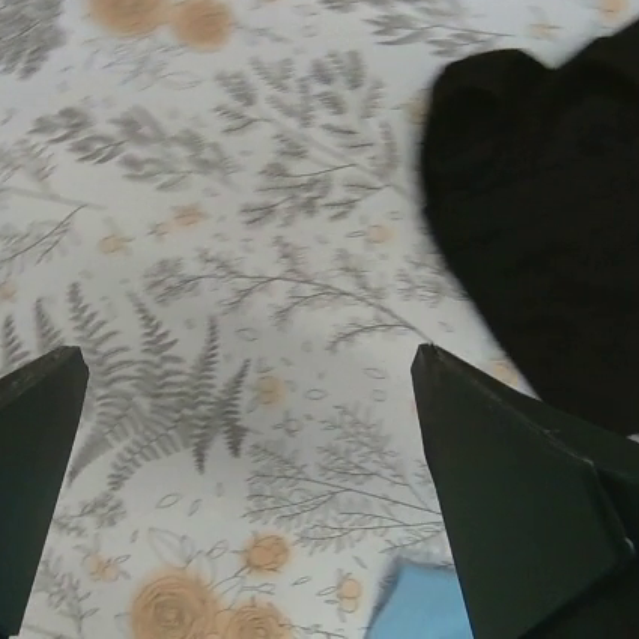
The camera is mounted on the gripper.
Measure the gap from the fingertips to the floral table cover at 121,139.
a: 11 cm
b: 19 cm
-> b
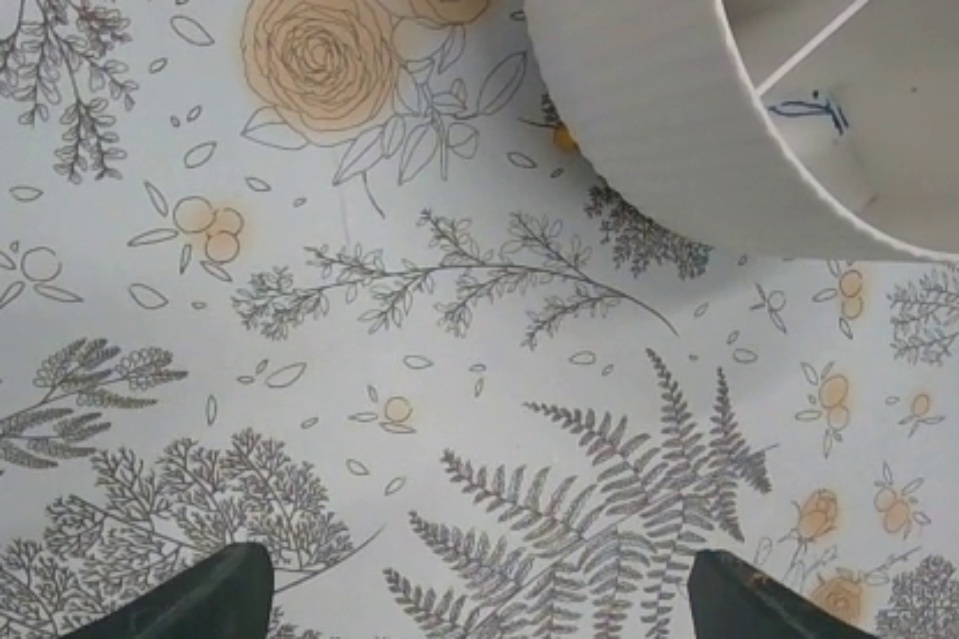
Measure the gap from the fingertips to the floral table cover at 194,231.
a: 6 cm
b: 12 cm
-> b
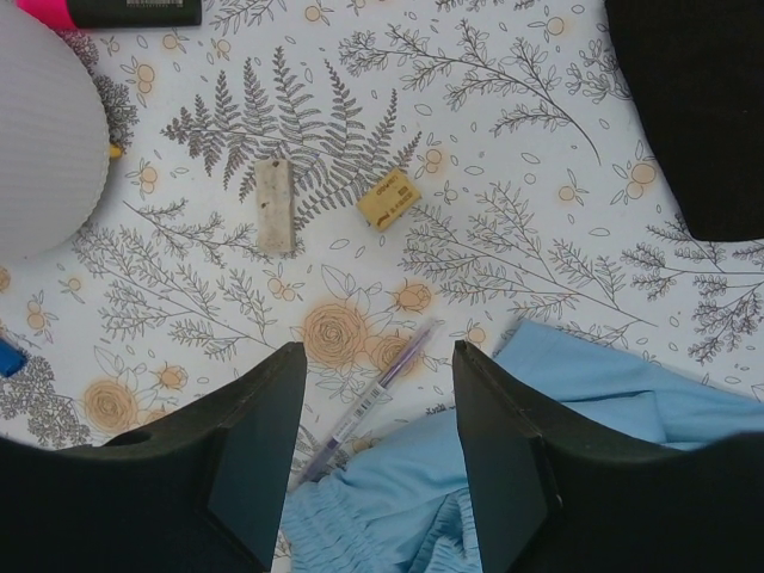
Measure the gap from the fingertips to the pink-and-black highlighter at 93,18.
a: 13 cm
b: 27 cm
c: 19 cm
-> b
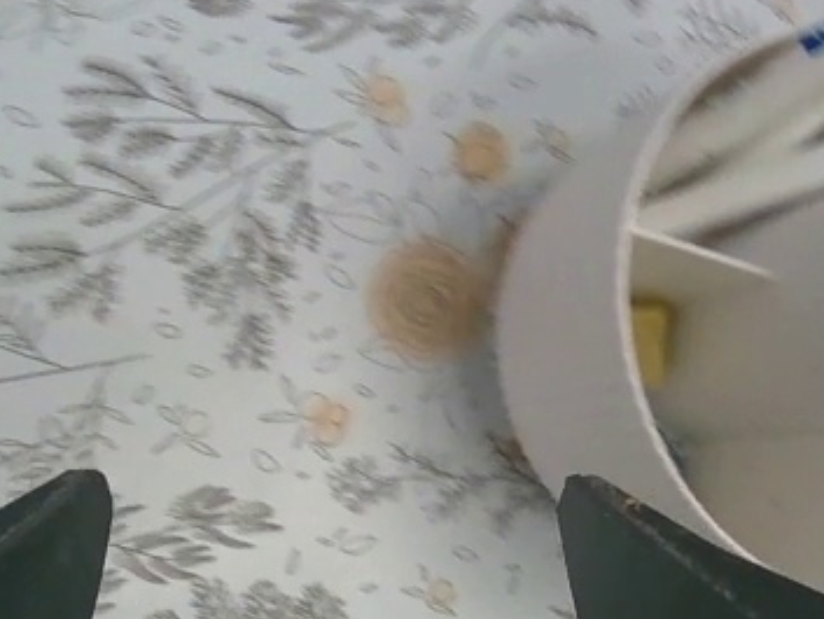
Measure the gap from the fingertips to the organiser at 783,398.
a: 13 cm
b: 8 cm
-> a
